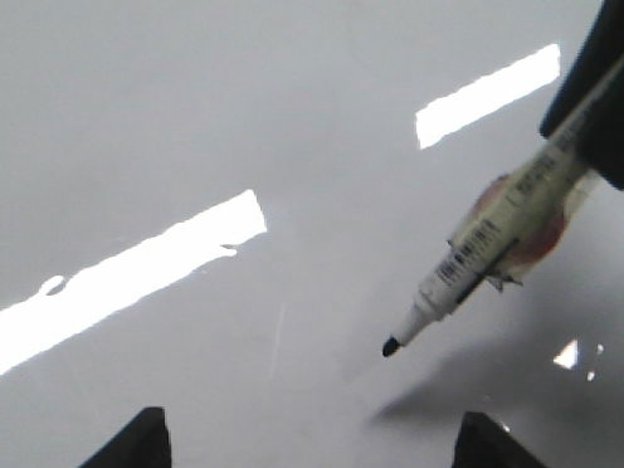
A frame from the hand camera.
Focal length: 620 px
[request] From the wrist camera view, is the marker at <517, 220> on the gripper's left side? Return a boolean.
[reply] False
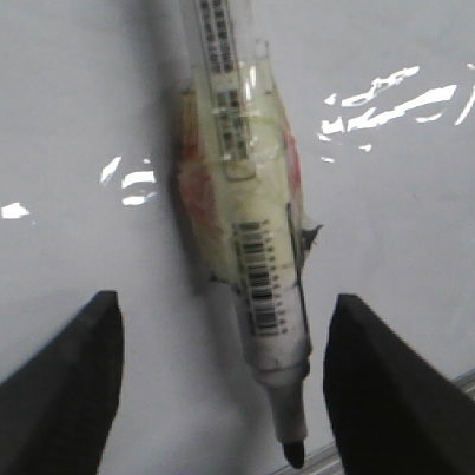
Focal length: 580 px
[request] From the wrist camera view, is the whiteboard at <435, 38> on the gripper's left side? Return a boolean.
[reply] False
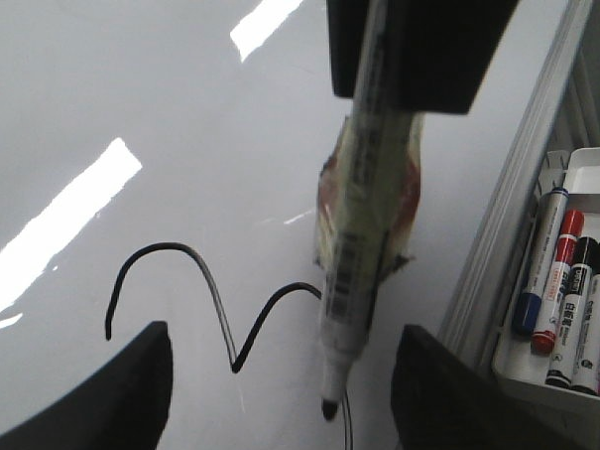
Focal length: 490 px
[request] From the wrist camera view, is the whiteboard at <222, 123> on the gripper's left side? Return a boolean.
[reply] True
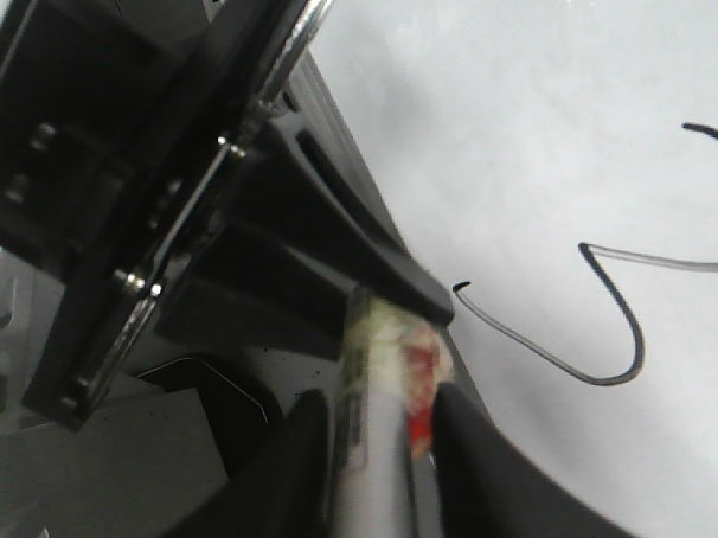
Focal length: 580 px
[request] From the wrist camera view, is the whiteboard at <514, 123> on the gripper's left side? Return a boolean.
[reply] False
